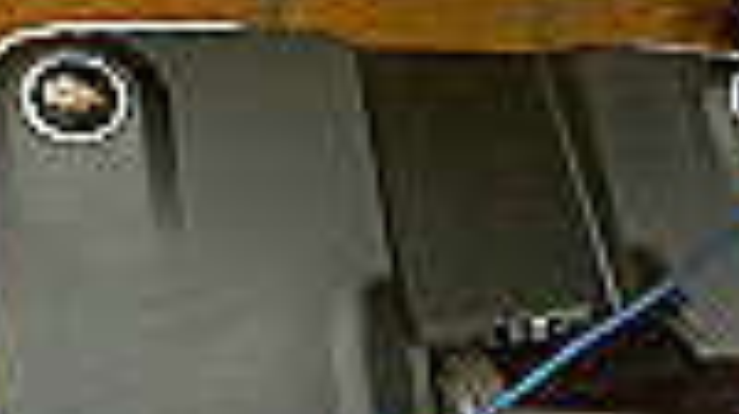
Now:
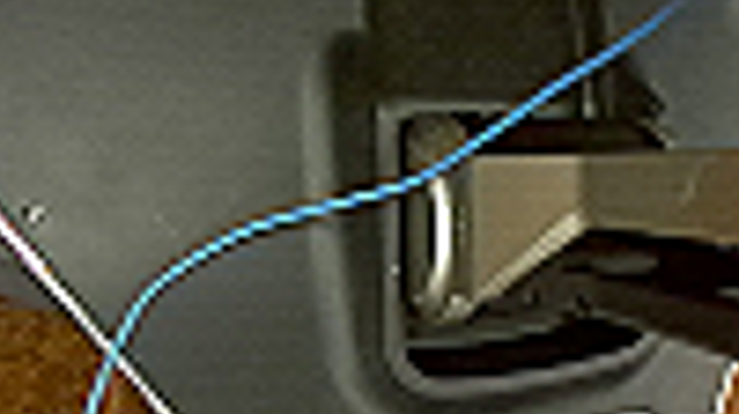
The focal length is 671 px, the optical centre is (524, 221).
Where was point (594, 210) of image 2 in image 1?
out of view
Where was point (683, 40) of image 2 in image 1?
[695, 222]
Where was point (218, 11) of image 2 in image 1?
[253, 279]
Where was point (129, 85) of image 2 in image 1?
[173, 366]
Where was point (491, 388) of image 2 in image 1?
out of view
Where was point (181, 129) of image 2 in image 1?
[223, 401]
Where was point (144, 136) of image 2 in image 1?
out of view
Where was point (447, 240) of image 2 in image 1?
out of view
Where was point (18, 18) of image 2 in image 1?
[71, 321]
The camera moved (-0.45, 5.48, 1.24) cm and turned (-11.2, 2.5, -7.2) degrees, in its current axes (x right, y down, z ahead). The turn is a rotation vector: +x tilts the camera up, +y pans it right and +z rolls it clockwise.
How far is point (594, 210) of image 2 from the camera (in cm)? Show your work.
Same point in image 1: out of view, so can't triangulate
Estimated depth ~ 26.7 cm
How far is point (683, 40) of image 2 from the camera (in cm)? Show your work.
Same point in image 1: (695, 222)
Lens distortion: small
Without the rotation = (695, 222) rotated by (11.2, -2.5, 7.2) degrees = (673, 110)
Parallax in y = 110 - 40 = 70 px
Pixels from centre = 110 - 221 = -111 px
Depth = (focal length * move down - pixels from centre * move ahead) / parallax = (671 * 5.48 - (-111) * 1.24) / 70 = (3677.08 - (-137.64)) / 70 = 3814.72 / 70 = 54.5 cm
